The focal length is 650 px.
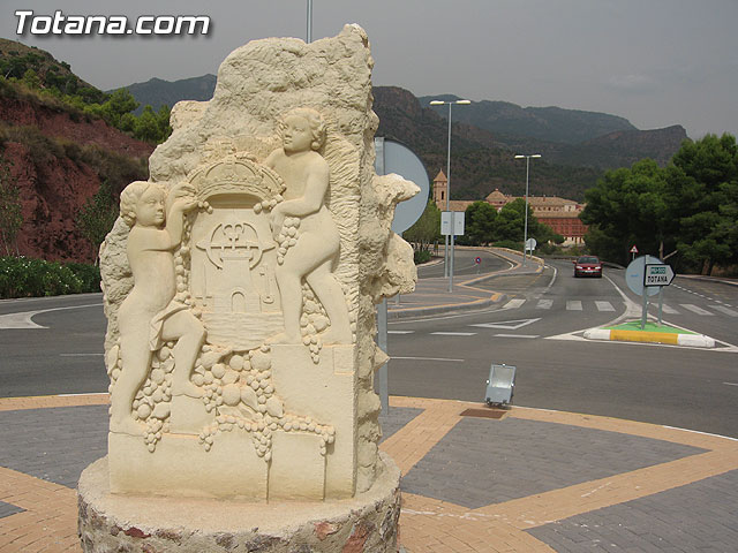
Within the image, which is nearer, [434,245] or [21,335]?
[21,335]

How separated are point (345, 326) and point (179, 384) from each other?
103 cm

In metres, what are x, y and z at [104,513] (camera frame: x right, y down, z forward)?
(-1.46, 1.30, 3.57)

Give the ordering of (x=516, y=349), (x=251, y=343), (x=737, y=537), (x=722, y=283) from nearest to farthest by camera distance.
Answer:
(x=251, y=343), (x=737, y=537), (x=516, y=349), (x=722, y=283)

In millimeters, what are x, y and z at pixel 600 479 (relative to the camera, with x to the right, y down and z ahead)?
(2048, 1803, 5750)

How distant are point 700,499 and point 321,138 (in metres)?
4.30

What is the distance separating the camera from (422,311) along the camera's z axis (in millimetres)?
19078

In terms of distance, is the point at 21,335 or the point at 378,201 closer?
the point at 378,201

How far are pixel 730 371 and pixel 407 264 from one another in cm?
924

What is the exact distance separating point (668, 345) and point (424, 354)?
19.1 feet

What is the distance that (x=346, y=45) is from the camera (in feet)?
12.7

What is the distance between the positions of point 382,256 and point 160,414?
1639mm

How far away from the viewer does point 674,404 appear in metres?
8.86

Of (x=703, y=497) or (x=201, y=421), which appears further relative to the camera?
(x=703, y=497)

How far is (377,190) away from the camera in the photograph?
4.26m

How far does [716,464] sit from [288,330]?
4.79 metres

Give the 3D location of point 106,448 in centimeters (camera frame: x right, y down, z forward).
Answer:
(-256, 168, 633)

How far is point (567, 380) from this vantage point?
10.3 meters

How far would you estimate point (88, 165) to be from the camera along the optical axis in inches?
1491

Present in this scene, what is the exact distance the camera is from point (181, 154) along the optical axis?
4.00 metres

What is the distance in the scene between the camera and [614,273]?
41.9m

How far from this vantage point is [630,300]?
24.4m

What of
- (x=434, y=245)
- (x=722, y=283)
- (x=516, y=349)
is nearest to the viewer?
(x=516, y=349)
